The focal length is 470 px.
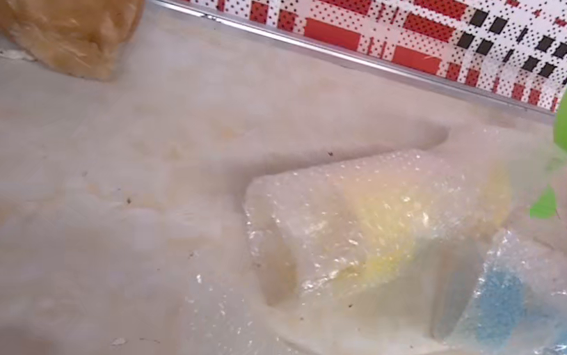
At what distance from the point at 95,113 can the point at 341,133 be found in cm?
20.4

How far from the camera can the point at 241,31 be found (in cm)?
55.0

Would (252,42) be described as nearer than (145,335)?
No

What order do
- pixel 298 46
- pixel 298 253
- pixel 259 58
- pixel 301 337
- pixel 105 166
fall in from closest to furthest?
pixel 298 253, pixel 301 337, pixel 105 166, pixel 259 58, pixel 298 46

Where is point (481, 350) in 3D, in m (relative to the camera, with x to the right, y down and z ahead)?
(0.167, 0.139, 0.363)

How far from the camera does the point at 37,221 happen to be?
37.0cm

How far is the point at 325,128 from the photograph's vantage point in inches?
19.17

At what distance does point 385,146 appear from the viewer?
0.493 metres

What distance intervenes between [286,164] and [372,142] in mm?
101

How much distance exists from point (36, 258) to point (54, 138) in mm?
95

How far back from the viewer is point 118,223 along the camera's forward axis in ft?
1.245

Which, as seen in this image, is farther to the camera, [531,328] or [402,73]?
[402,73]

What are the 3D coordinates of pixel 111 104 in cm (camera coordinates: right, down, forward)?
(-12.7, -5.1, 44.5)

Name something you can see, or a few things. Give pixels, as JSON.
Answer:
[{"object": "yellow glass", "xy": [381, 238]}]

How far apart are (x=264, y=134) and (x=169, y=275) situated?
0.156 metres

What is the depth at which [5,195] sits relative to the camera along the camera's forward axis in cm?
37.7

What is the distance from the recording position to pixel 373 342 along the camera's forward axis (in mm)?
353

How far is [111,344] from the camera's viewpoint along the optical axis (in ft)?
1.068
